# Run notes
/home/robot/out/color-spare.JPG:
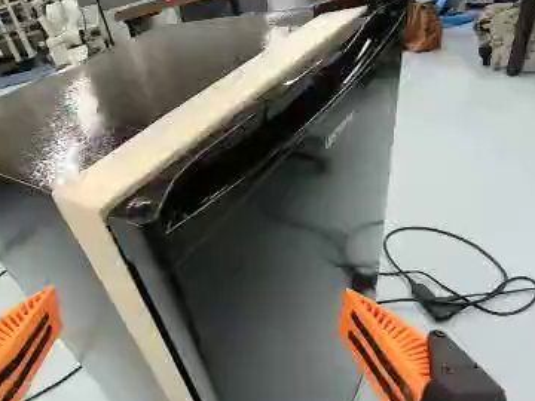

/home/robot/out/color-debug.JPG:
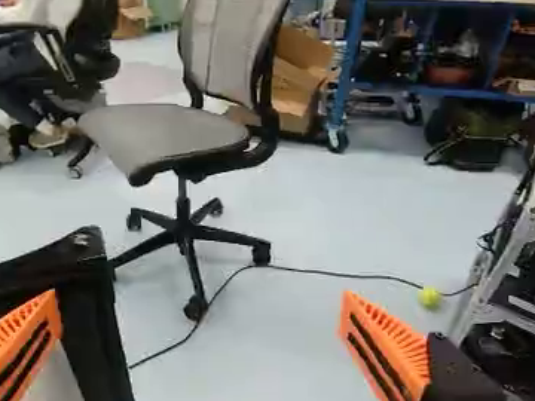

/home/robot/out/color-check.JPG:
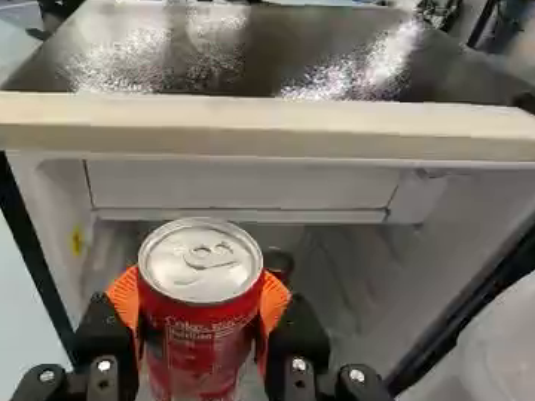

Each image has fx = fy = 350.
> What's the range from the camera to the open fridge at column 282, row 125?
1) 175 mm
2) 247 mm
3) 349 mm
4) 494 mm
2) 247 mm
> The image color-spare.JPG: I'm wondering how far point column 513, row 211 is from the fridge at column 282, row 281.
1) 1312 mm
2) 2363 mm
1) 1312 mm
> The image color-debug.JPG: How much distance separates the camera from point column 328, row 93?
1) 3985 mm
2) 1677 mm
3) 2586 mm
3) 2586 mm
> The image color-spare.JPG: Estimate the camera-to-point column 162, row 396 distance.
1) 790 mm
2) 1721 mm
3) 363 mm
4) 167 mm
3) 363 mm
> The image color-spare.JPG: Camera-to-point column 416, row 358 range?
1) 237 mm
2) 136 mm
2) 136 mm
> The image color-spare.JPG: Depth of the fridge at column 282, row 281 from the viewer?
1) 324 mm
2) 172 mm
1) 324 mm
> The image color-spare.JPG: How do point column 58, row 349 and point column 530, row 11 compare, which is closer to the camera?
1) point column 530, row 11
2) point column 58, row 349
2) point column 58, row 349
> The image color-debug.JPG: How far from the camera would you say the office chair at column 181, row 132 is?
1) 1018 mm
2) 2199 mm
1) 1018 mm
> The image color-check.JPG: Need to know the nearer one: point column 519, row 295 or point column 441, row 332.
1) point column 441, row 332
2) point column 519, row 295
2) point column 519, row 295
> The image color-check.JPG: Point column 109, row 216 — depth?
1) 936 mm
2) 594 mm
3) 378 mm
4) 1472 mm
3) 378 mm
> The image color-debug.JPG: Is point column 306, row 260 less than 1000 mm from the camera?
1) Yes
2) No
2) No
